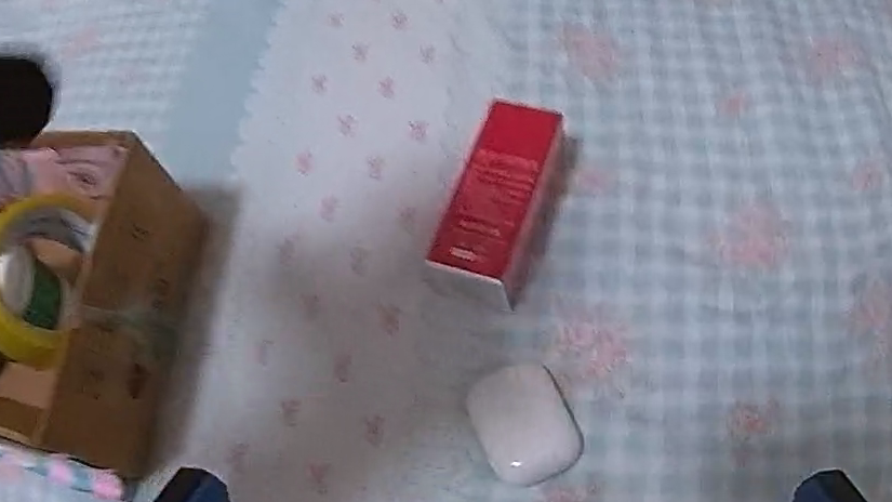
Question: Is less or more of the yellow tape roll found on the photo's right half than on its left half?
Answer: less

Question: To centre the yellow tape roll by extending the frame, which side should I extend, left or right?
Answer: left

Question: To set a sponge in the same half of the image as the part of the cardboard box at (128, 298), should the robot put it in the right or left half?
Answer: left

